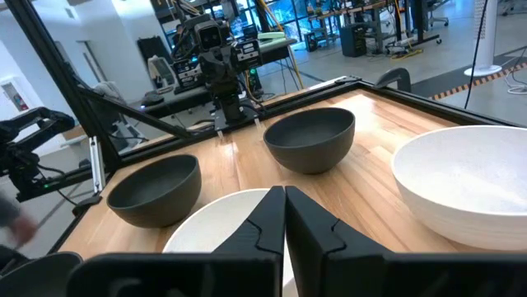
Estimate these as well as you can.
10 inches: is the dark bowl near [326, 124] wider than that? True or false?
false

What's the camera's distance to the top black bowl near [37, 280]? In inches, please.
The distance from the camera to the top black bowl near [37, 280] is 12.4 inches.

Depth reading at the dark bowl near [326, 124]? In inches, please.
The camera depth at the dark bowl near [326, 124] is 19.6 inches.

